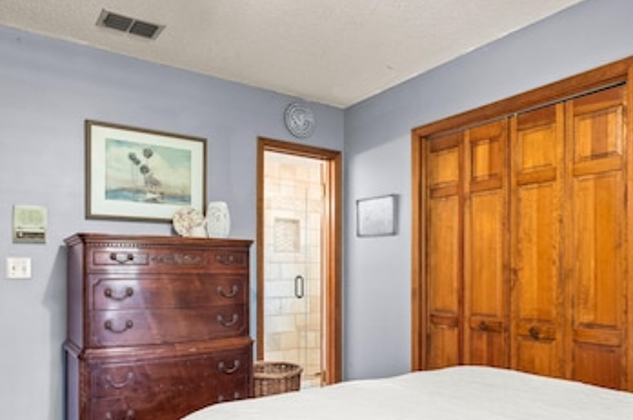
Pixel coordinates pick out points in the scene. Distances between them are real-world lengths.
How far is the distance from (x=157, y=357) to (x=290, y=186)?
3026mm

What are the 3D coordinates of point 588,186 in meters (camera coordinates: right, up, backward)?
(1.38, 0.11, -2.64)

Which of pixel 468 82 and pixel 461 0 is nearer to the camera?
pixel 461 0

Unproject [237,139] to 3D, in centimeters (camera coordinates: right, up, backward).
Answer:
(-56, 48, -373)

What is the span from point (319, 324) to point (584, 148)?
339cm

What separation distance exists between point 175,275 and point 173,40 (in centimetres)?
138

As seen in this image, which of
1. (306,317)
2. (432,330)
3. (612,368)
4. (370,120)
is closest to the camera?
(612,368)

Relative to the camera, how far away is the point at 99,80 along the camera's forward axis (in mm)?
3214

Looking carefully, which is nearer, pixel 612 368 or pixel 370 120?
pixel 612 368

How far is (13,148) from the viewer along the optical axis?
292 centimetres

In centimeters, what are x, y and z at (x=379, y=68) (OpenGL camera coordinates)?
(42, 92, -354)

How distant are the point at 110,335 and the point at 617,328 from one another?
2.50 metres

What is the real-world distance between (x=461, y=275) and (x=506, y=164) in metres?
0.75

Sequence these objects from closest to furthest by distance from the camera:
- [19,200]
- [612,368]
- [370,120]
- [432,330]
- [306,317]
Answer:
[612,368] < [19,200] < [432,330] < [370,120] < [306,317]

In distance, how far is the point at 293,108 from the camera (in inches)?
159

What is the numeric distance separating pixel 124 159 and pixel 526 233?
244 cm

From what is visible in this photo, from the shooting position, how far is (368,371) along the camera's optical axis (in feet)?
12.7

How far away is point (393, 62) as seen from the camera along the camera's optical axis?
136 inches

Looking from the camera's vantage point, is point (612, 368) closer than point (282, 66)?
Yes

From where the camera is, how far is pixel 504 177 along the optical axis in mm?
3081

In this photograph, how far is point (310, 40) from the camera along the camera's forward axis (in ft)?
10.3

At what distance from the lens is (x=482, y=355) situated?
3.08 m

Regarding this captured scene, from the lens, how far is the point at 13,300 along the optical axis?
282 centimetres
